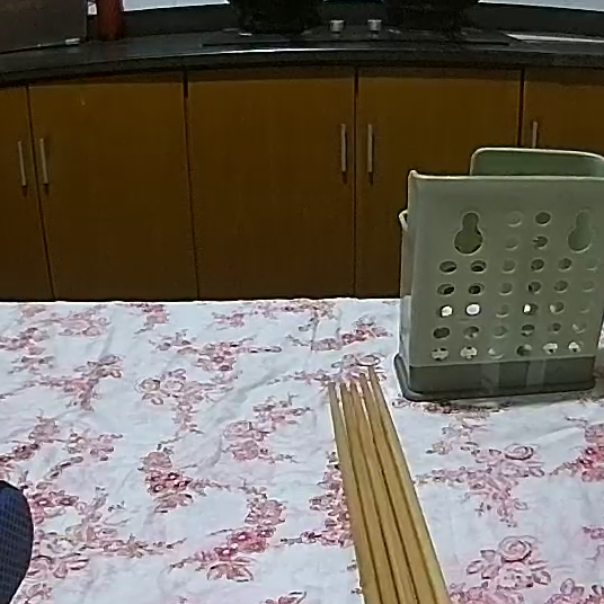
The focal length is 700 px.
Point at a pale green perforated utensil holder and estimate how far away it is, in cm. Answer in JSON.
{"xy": [511, 284], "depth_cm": 40.1}
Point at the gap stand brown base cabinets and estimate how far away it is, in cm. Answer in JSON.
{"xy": [268, 183], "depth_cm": 158.5}
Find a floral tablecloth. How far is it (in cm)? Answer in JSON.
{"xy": [54, 431], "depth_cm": 39.1}
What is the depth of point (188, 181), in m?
1.579
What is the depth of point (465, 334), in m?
0.417
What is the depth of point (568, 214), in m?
0.384
